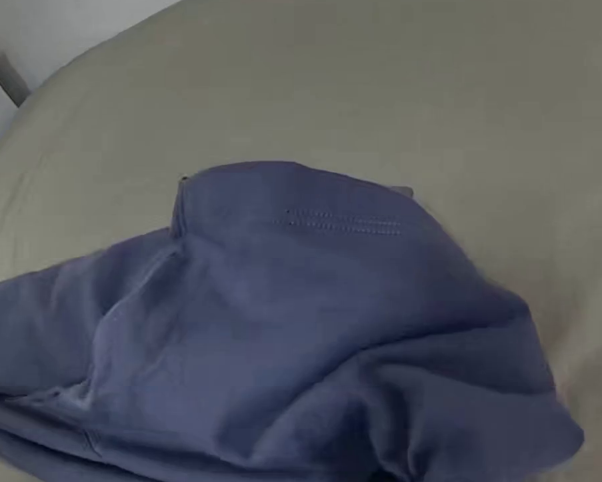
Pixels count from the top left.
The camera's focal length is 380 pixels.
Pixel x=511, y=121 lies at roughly 190 mm from the camera.
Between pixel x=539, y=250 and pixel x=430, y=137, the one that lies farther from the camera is pixel x=430, y=137.
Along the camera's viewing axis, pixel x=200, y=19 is 602 mm out.
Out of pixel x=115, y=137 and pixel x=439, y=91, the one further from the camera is pixel x=115, y=137.
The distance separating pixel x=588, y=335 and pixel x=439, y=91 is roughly 179 mm.
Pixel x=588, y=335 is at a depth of 113 mm.
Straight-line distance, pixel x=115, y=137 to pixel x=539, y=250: 416 mm.
